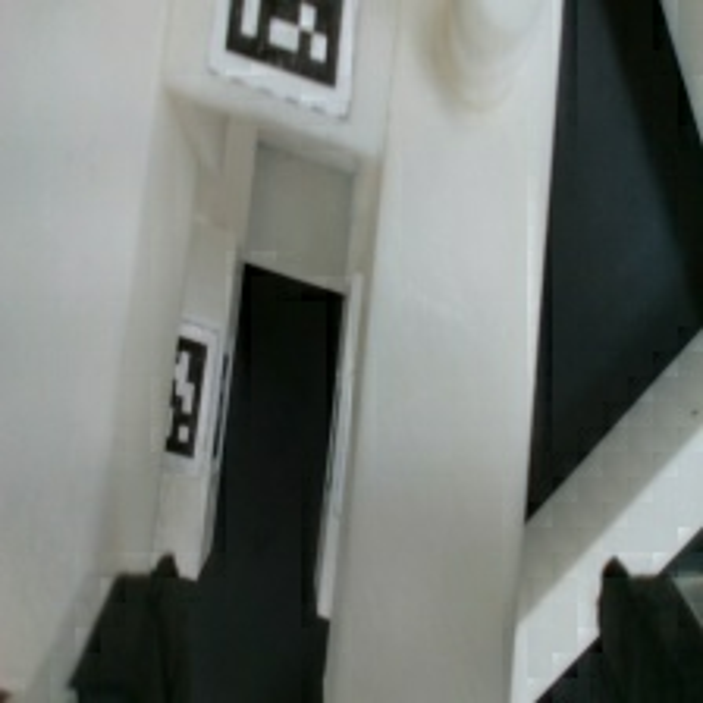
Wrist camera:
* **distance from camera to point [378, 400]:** 3.8 inches
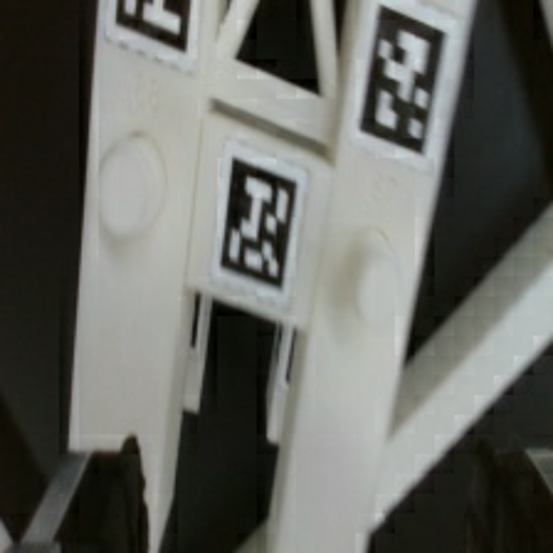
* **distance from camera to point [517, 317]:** 7.6 inches
